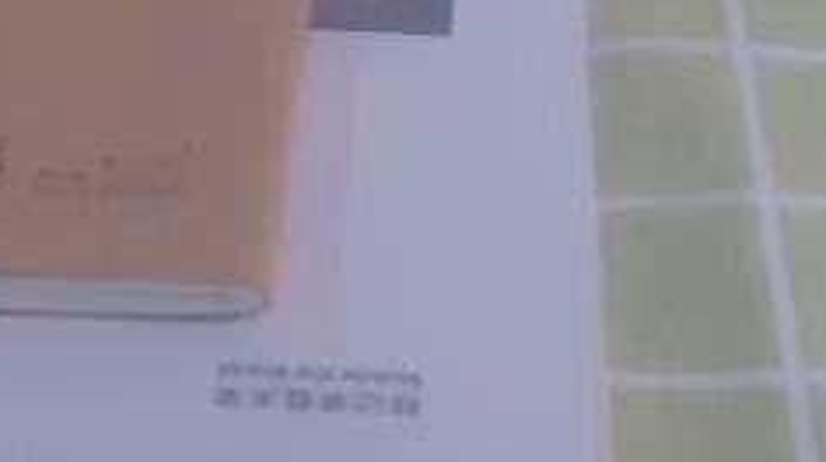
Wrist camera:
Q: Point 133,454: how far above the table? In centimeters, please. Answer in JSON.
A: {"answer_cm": 2.1}
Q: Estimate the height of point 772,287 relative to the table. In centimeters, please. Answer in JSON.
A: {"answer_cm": 0.0}
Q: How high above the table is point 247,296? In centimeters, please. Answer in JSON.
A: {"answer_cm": 2.5}
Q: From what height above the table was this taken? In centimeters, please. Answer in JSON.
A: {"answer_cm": 21.7}
